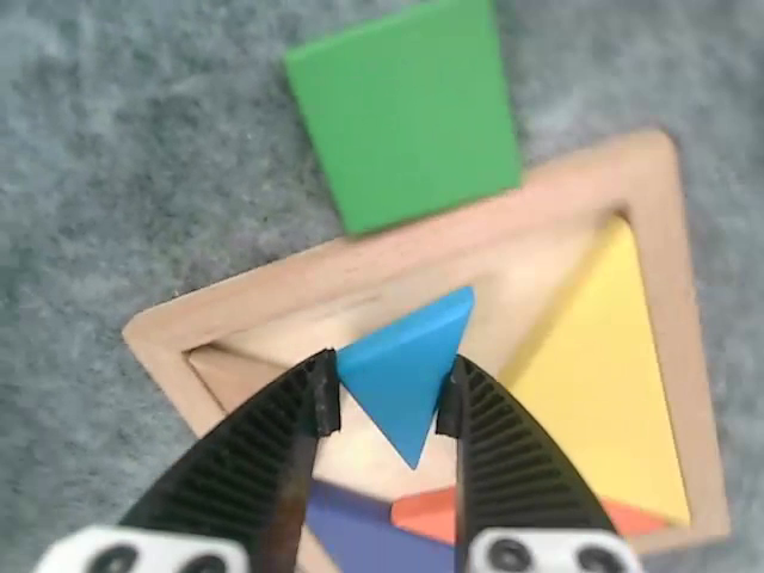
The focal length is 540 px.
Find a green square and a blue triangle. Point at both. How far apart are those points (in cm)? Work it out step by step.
Green square: at (401, 94), depth ≈ 10.0 cm
Blue triangle: at (394, 370), depth ≈ 12.2 cm
Gap in the image plane ≈ 5.5 cm
Depth gap = 12.2 - 10.0 = 2.2 cm
Total distance = sqrt(gap in the image plane^2 + depth gap^2) = sqrt(5.5^2 + 2.2^2) = 5.9 cm
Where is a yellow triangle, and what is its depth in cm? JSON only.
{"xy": [585, 373], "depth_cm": 12.8}
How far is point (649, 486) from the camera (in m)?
0.146
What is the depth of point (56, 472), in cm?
16.0
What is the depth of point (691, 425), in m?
0.136
